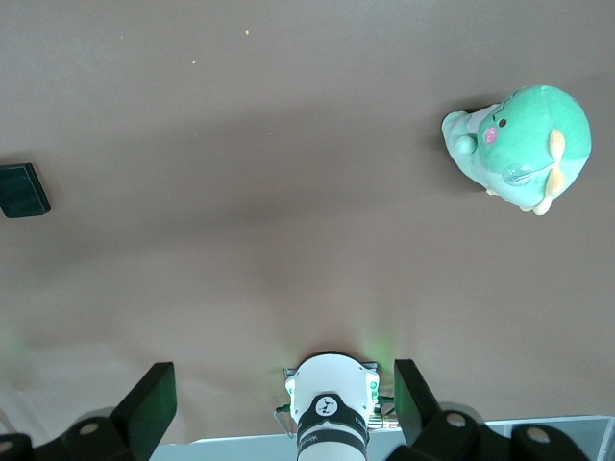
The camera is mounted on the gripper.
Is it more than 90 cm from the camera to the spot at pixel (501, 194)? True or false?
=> false
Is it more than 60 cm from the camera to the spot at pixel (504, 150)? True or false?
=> false
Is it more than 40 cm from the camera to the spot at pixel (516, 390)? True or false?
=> true
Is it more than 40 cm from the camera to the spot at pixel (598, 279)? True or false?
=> true
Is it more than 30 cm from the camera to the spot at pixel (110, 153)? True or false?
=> true
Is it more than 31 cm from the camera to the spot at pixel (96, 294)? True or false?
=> true
